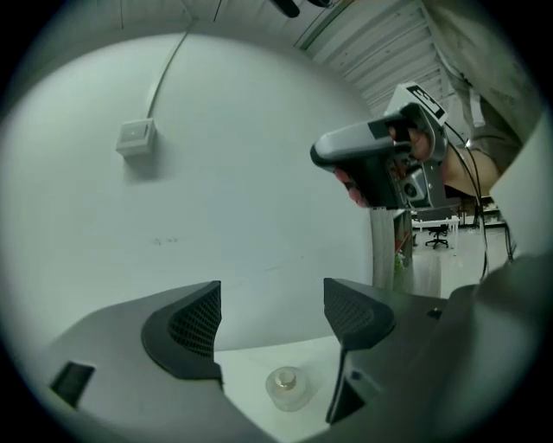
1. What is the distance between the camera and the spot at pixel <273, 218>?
14.9 inches
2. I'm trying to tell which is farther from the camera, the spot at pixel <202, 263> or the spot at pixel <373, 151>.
The spot at pixel <202, 263>
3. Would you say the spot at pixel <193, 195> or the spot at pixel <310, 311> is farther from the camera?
The spot at pixel <310, 311>
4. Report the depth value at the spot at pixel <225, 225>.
12.3 inches
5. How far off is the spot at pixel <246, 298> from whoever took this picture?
12.7 inches
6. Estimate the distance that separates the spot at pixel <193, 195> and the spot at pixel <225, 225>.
4.2 inches
